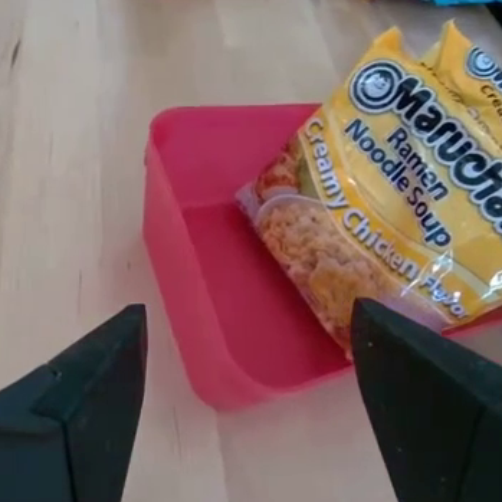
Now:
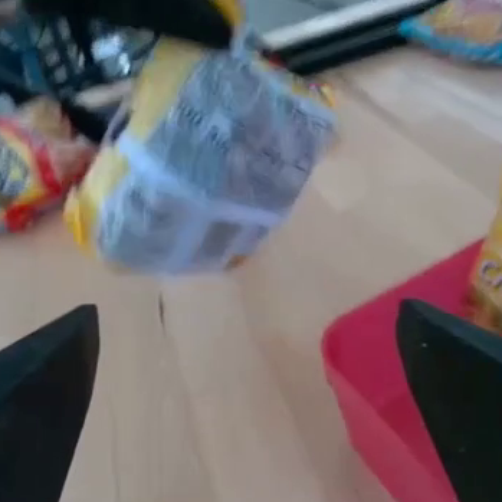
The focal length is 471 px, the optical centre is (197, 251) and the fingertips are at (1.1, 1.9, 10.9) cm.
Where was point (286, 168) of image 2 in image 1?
out of view
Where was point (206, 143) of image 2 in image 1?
out of view
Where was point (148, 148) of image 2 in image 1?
out of view
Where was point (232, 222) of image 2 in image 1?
out of view
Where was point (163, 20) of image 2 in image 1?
out of view
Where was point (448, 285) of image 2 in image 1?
[279, 127]
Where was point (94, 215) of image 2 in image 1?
out of view
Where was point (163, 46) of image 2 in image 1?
out of view
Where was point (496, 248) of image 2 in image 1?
[328, 110]
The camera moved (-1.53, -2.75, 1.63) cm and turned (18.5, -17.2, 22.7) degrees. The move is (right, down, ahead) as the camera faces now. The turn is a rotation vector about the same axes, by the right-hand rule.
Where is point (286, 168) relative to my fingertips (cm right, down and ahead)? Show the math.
In image 1: out of view, so can't triangulate
Estimated depth ~ 17.3 cm
Right of the camera = (x - centre x) * depth / focal length = (286 - 197) * 17.3 / 471 = 3.3 cm
Down from the camera = (y - centre y) * depth / focal length = (168 - 251) * 17.3 / 471 = -3.0 cm
Offset = (right, down, depth) - fingertips = (3.3, -3.0, 17.3) - (1.1, 1.9, 10.9) = (2.2, -4.9, 6.4) cm
Would closing now pinch that exact spot? no
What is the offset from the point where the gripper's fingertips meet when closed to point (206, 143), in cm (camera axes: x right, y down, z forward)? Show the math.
In image 1: out of view, so can't triangulate
Estimated depth ~ 15.9 cm
Right of the camera = (x - centre x) * depth / focal length = (206 - 197) * 15.9 / 471 = 0.3 cm
Down from the camera = (y - centre y) * depth / focal length = (143 - 251) * 15.9 / 471 = -3.6 cm
Offset = (right, down, depth) - fingertips = (0.3, -3.6, 15.9) - (1.1, 1.9, 10.9) = (-0.8, -5.5, 5.0) cm
Would closing now pinch that exact spot? no
